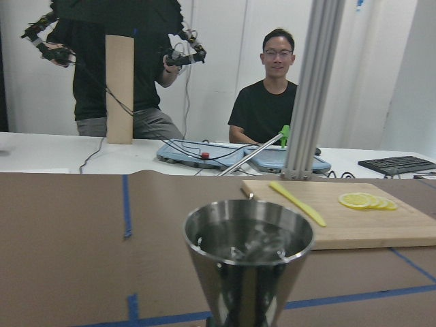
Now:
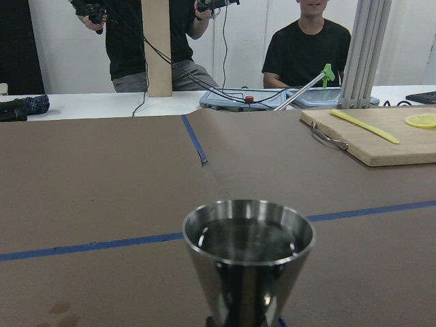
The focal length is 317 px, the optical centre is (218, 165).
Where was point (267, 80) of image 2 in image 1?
[232, 132]
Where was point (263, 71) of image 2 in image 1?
[230, 123]
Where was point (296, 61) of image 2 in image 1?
[260, 117]
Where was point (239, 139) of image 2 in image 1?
[173, 208]
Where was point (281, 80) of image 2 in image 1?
[246, 134]
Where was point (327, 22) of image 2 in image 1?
[290, 84]
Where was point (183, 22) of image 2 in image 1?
[151, 72]
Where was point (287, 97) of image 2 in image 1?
[244, 155]
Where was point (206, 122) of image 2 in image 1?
[146, 186]
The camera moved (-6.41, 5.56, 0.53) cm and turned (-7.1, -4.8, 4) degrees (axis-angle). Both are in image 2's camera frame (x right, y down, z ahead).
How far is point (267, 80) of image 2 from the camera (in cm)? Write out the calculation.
Match in image 1: (232, 132)
Lens distortion: small
Corrected for the turn = (232, 132) rotated by (7.1, 4.8, -4) degrees = (256, 89)
Parallax in x = 256 - 267 = -11 px
Pixels from centre = 256 - 218 = 38 px
Depth = (focal length * move right - pixels from centre * move ahead) / parallax = (317 * (-6.41) - 38 * 0.53) / (-11) = (-2031.97 - 20.14) / (-11) = -2052.11 / (-11) = 186.6 cm
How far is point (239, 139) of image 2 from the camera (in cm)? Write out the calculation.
Match in image 1: (173, 208)
Lens distortion: small
Corrected for the turn = (173, 208) rotated by (7.1, 4.8, -4) degrees = (202, 170)
Parallax in x = 202 - 239 = -37 px
Pixels from centre = 202 - 218 = -16 px
Depth = (focal length * move right - pixels from centre * move ahead) / parallax = (317 * (-6.41) - (-16) * 0.53) / (-37) = (-2031.97 - (-8.48)) / (-37) = -2023.49 / (-37) = 54.7 cm
